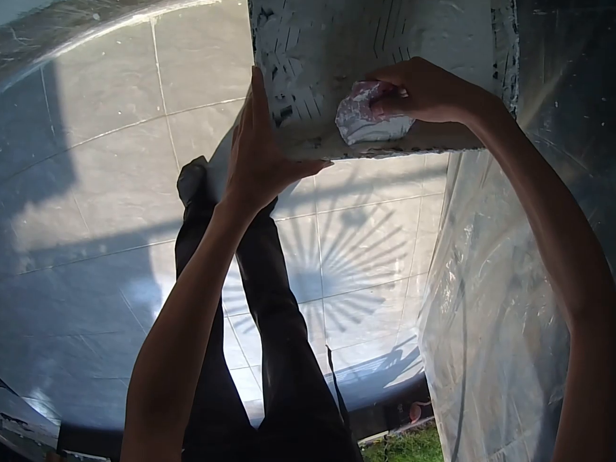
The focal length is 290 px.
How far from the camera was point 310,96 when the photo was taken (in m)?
0.33

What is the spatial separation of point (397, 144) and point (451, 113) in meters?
0.12

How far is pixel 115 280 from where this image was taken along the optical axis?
0.96 meters

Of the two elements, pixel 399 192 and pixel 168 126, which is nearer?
pixel 168 126

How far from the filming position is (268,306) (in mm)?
614

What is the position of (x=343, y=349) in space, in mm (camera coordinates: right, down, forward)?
(187, 628, 1447)

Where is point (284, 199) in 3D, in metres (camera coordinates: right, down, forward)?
(-0.073, -0.101, 0.917)

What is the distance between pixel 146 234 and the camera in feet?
2.89

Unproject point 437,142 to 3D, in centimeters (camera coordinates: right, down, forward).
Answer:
(17.3, -11.8, 34.8)

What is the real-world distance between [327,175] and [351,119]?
0.59m

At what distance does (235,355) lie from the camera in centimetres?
130.7

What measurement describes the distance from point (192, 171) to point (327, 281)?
0.67 m

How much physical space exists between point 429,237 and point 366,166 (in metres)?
0.46

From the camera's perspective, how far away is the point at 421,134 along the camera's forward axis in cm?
35.0

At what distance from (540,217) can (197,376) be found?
354 millimetres

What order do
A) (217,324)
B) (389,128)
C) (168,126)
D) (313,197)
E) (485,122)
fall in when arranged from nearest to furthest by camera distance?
(485,122), (389,128), (217,324), (168,126), (313,197)

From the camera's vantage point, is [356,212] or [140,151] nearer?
[140,151]

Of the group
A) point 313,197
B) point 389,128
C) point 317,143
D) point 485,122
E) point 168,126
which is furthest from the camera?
point 313,197

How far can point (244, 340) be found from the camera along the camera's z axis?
1.24 metres

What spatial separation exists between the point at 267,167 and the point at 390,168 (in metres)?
0.70

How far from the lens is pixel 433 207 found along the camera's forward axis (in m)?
1.08

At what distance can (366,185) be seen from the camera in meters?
0.95

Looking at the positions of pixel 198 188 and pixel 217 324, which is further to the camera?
pixel 198 188
